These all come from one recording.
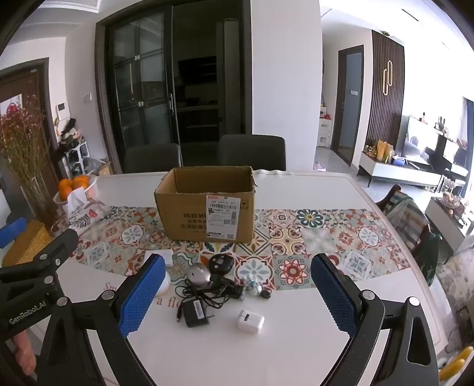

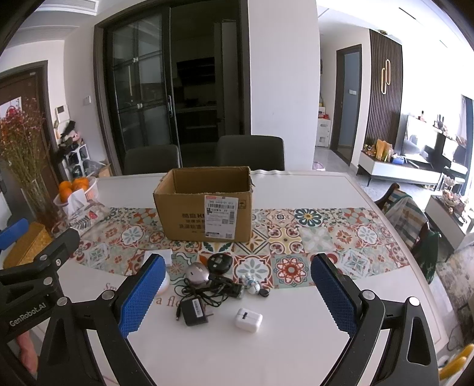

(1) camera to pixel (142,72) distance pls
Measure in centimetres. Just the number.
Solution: 137.8
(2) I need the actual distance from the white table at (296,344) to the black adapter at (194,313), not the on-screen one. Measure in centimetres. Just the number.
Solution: 19.9
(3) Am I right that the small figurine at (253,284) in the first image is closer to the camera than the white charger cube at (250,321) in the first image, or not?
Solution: No.
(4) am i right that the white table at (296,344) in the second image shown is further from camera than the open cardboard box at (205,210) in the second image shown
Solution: No.
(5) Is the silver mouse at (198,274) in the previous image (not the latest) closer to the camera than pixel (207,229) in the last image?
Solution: Yes.
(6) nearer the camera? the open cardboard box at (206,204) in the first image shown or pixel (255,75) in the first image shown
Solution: open cardboard box at (206,204) in the first image shown
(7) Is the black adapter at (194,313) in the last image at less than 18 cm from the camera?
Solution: No.
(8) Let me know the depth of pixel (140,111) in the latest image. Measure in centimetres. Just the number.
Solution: 159.7
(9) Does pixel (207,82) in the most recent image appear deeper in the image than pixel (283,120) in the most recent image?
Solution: Yes.
